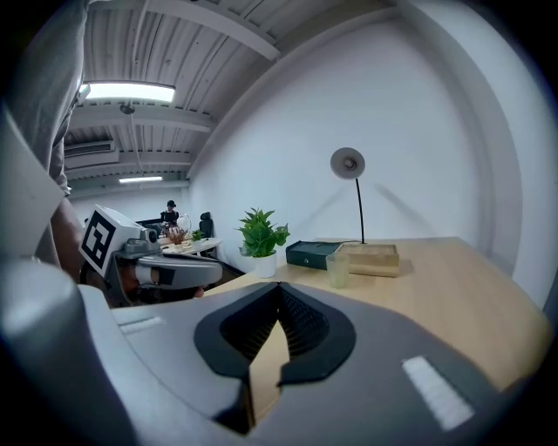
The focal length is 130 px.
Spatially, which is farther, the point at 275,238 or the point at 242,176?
the point at 242,176

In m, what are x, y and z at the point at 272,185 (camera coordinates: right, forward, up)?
(-0.077, 1.262, 0.358)

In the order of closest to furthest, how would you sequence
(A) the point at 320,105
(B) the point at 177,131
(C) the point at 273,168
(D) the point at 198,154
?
1. (A) the point at 320,105
2. (C) the point at 273,168
3. (B) the point at 177,131
4. (D) the point at 198,154

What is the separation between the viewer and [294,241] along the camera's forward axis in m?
1.184

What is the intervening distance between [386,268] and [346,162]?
17.34 inches

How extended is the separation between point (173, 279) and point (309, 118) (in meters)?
1.225

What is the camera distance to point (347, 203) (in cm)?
83.1

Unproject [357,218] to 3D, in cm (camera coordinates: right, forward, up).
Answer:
(51.1, 79.7, 2.2)

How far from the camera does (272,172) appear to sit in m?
1.235

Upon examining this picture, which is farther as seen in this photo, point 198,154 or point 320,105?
point 198,154

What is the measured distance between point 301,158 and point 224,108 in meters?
1.668

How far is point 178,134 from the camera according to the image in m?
2.058

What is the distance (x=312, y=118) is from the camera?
0.866 metres

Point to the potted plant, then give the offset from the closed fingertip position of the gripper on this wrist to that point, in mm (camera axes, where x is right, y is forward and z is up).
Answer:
[260, 238], offset (-68, 377, -9)

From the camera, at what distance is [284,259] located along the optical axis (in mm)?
675

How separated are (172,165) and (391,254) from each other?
5.047 metres

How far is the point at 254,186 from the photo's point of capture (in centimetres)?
145.7

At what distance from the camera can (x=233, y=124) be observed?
1.583m
